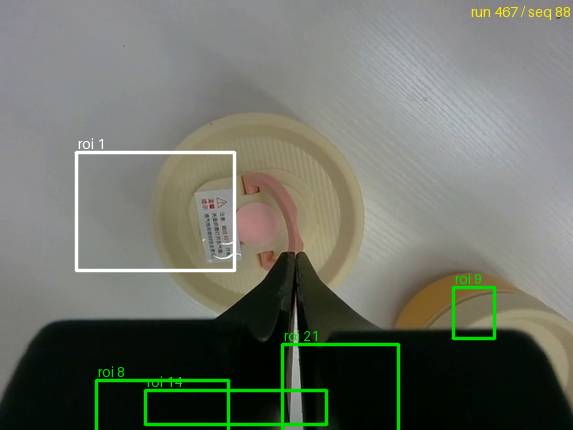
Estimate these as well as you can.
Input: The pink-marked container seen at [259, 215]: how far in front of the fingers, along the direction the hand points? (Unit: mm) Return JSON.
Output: {"answer_mm": 41}
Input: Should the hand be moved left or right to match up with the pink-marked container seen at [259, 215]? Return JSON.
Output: {"answer": "left"}
